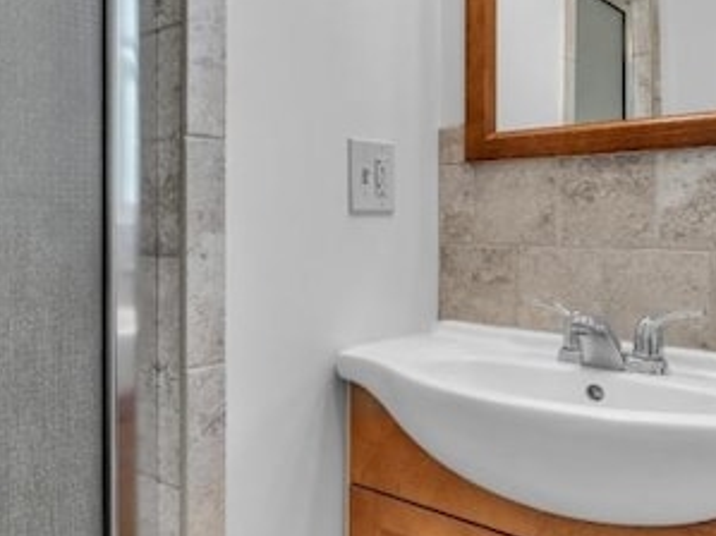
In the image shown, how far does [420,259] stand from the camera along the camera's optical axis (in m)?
1.43

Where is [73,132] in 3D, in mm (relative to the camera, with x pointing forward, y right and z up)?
(891, -368, 174)

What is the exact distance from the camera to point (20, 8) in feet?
2.71

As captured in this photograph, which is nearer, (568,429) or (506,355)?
(568,429)

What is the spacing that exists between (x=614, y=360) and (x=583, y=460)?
30 centimetres

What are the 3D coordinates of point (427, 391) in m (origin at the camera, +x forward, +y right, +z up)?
(1.05, 0.09, -0.17)

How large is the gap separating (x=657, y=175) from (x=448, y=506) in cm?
62

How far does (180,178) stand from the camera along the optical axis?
946 millimetres

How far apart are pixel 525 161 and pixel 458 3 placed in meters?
0.34

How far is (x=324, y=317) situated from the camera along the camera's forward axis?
120 cm

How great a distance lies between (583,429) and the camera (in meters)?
0.91

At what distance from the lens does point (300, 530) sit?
118cm

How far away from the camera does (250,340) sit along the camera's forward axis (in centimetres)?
107

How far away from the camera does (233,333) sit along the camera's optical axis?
104cm

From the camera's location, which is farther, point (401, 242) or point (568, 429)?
point (401, 242)

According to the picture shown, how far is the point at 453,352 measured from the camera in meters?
1.29

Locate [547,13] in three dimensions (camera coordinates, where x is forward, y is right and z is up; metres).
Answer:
(1.36, 0.34, 0.47)

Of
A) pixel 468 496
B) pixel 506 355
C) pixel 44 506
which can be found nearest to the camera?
pixel 44 506

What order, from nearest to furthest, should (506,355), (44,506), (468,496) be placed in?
(44,506), (468,496), (506,355)

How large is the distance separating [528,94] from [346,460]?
2.41ft

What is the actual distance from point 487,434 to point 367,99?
60 centimetres

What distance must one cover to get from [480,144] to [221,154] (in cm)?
58

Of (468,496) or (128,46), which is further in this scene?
(468,496)
